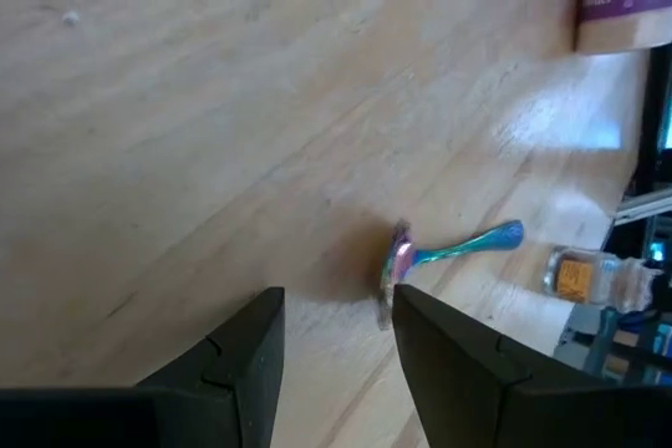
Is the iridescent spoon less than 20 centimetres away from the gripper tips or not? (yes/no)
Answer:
Yes.
